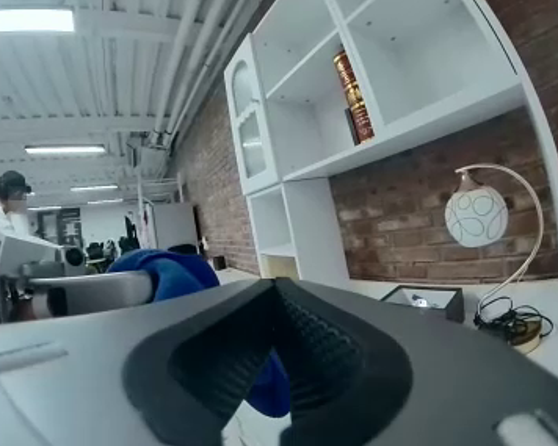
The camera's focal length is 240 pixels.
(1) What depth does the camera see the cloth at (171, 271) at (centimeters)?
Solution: 15.2
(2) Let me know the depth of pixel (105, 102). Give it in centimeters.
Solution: 244.0
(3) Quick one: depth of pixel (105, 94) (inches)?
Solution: 89.3
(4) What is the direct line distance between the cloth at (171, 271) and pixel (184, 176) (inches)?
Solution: 144.4
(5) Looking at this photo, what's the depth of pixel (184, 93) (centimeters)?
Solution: 204.8
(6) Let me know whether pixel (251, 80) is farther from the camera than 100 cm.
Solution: nope
